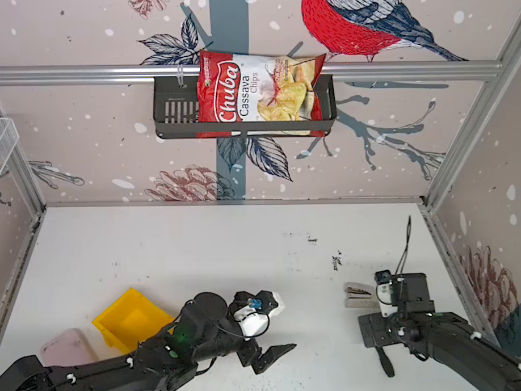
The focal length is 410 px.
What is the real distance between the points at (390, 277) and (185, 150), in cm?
64.3
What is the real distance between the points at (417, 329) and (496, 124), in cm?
67.5
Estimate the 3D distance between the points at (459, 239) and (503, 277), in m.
0.20
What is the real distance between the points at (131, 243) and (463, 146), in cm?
93.0
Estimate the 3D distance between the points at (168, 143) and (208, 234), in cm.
27.4
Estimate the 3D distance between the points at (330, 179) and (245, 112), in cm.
44.6
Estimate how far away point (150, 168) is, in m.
1.20
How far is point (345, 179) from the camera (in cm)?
123.0
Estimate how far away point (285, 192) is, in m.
1.25
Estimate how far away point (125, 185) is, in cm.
123.0
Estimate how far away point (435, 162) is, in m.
1.18
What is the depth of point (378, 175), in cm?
121.3
